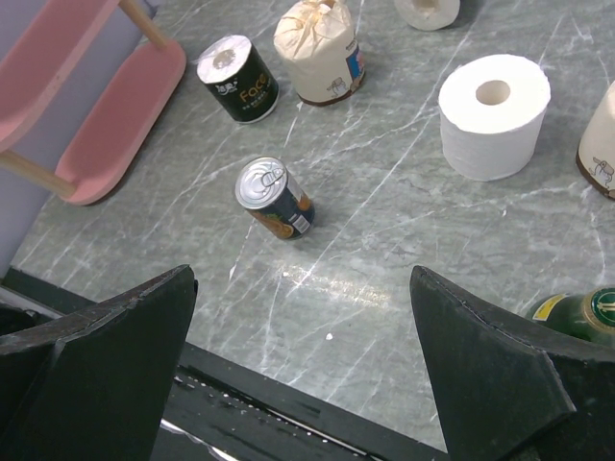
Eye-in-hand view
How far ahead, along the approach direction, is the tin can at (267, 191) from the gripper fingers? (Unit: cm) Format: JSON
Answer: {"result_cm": 24.6}
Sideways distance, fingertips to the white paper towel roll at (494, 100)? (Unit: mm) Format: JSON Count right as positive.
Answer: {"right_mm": 210}
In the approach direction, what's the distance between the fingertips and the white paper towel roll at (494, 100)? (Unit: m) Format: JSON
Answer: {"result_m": 0.311}
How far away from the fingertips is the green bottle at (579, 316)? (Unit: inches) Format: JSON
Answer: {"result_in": 8.9}
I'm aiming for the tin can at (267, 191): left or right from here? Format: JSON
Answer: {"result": "left"}
